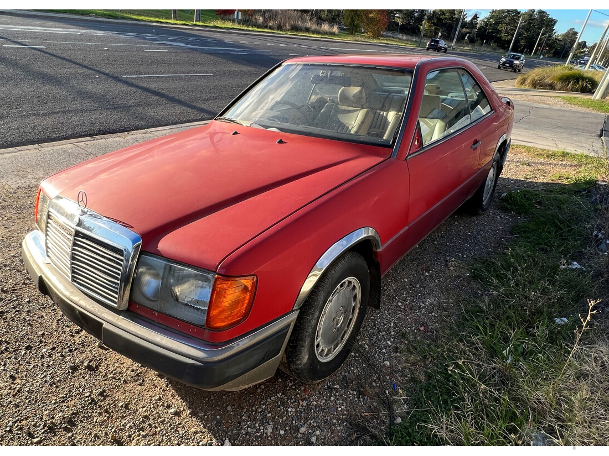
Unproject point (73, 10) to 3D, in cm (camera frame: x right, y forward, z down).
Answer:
(-1209, 2124, -1137)

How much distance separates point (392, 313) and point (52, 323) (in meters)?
2.23

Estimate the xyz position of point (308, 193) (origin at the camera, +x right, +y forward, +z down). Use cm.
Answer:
(2, 206, -17)

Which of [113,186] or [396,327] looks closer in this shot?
[113,186]

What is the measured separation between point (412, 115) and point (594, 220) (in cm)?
278

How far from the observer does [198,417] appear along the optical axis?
6.82 ft

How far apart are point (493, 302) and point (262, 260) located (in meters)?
2.08

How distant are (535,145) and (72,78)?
29.8 ft

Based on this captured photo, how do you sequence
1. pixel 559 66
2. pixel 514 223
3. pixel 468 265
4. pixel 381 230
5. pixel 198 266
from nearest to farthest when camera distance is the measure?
pixel 198 266, pixel 381 230, pixel 468 265, pixel 514 223, pixel 559 66

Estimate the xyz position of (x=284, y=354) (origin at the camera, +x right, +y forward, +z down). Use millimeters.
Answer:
(-101, 2035, 627)

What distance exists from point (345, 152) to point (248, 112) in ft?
3.30

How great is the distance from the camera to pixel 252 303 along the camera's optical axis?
169 cm

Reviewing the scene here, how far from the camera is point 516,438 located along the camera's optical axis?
77.7 inches

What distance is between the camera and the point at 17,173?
442 centimetres

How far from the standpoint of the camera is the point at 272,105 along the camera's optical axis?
10.3 ft

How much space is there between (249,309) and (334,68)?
2.22m

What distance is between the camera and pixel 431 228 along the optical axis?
322 centimetres

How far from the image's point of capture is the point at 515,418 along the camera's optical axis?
2.08m

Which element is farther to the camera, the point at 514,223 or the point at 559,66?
the point at 559,66

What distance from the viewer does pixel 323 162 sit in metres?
2.42

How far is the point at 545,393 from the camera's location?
2122mm

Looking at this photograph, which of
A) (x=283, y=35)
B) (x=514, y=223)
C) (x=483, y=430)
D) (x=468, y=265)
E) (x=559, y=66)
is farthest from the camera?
(x=283, y=35)
